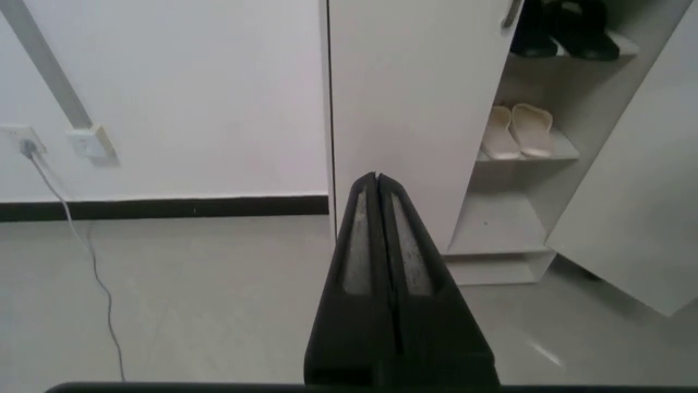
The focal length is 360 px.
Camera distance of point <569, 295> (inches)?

approx. 37.5in

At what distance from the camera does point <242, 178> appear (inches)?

approx. 40.7in

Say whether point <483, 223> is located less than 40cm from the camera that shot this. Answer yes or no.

no

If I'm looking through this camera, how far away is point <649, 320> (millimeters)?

approx. 909mm

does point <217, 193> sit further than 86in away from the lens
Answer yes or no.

no

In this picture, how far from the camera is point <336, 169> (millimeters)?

approx. 641mm

